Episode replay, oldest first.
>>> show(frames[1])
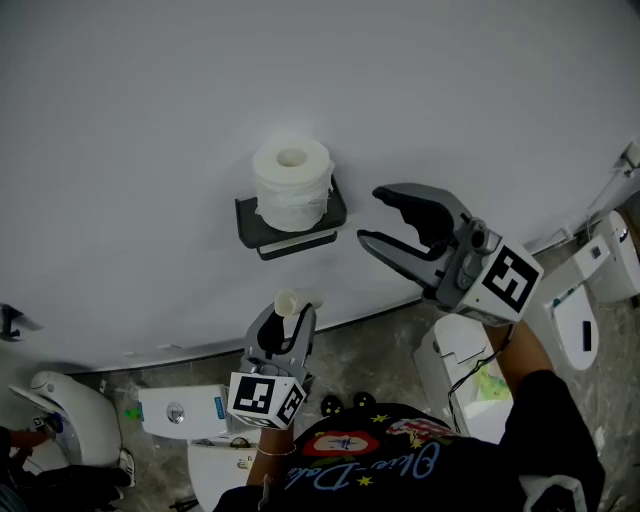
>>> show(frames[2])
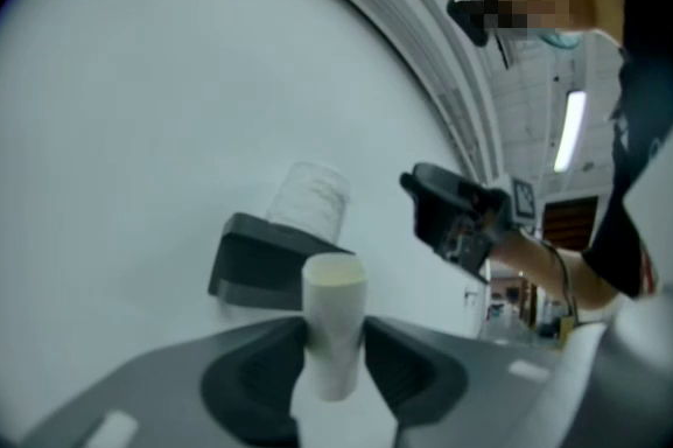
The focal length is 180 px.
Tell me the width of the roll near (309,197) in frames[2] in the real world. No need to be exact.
90 mm

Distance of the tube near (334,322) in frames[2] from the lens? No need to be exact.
84 mm

